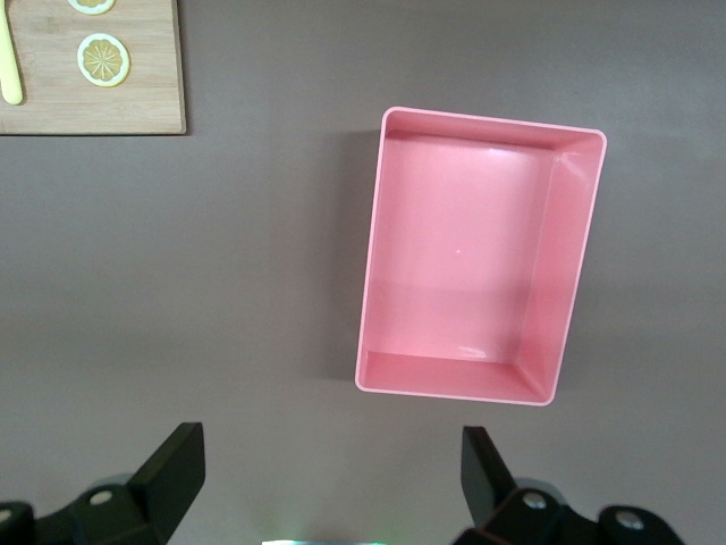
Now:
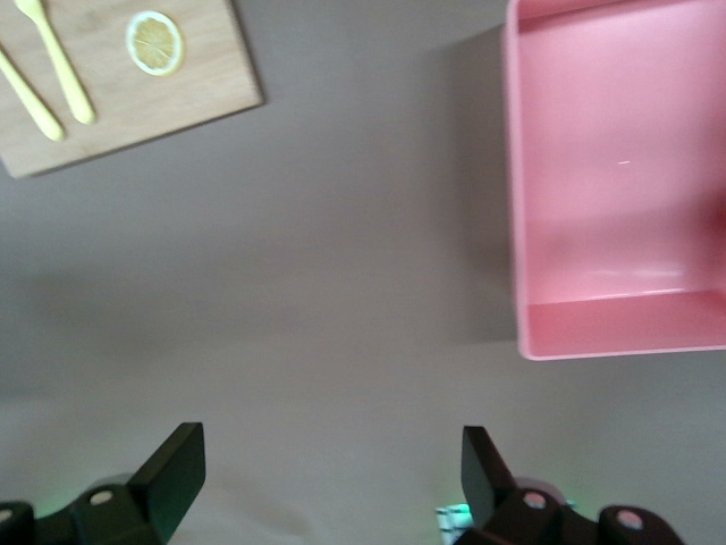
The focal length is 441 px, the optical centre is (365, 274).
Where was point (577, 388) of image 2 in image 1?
[403, 435]
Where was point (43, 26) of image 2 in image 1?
[1, 14]
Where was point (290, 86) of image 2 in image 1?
[213, 127]
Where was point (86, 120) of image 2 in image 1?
[13, 101]
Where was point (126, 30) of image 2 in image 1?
[81, 42]
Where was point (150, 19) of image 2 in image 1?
[105, 41]
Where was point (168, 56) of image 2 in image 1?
[112, 72]
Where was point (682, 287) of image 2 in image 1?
[490, 358]
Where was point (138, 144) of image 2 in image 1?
[59, 136]
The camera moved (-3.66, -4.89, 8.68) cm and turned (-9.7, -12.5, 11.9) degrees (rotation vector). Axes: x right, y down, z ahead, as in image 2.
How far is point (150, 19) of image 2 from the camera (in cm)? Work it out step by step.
Same point in image 1: (105, 41)
Lens distortion: small
Corrected for the turn = (105, 41) rotated by (9.7, 12.5, -11.9) degrees = (156, 20)
Parallax in x = 156 - 150 = 6 px, too small to triangulate
Depth ≈ 44.0 cm
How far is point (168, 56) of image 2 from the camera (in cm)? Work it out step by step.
Same point in image 1: (112, 72)
Lens distortion: small
Corrected for the turn = (112, 72) rotated by (9.7, 12.5, -11.9) degrees = (171, 50)
Parallax in y = 50 - 56 = -6 px, too small to triangulate
Depth ≈ 45.1 cm
